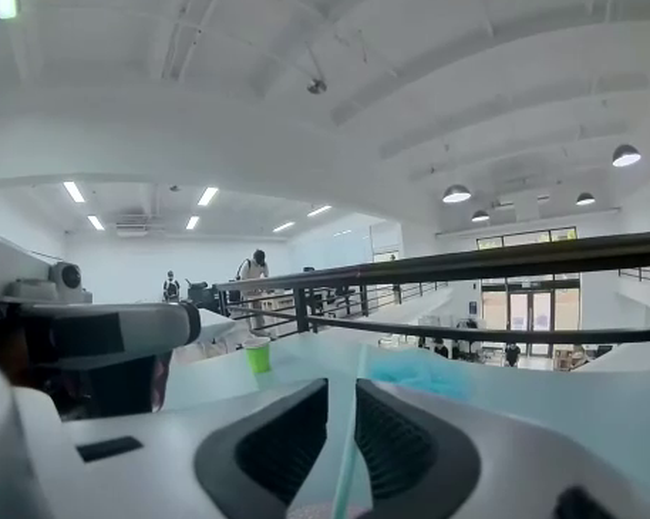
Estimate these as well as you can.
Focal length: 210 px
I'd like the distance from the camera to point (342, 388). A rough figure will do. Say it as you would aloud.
Forty-one centimetres

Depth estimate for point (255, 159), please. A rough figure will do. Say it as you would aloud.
Two hundred seventy-five centimetres

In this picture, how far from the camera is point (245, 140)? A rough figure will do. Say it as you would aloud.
Two hundred sixty-six centimetres

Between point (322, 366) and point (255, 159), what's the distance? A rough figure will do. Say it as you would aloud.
Two hundred ninety-one centimetres

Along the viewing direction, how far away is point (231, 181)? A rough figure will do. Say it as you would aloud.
Two hundred fifty-two centimetres

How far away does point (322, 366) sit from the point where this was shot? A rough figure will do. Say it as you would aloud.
Fifty-four centimetres

